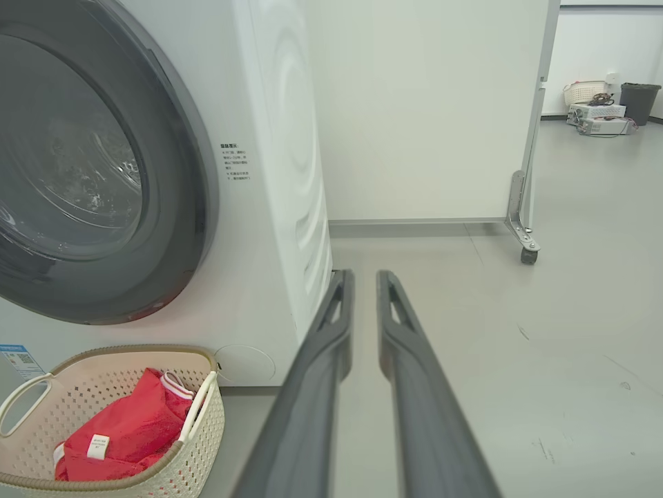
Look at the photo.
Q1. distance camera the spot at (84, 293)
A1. 517mm.

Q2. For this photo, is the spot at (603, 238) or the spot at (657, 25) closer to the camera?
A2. The spot at (603, 238).

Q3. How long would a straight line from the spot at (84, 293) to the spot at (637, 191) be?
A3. 1910mm.

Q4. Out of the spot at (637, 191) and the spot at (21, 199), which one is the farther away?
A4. The spot at (637, 191).

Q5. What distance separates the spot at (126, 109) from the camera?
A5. 416mm.

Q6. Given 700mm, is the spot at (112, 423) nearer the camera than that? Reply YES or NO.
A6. YES.

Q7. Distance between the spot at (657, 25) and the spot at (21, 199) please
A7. 4014mm.

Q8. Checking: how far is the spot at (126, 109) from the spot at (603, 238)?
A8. 1317mm.

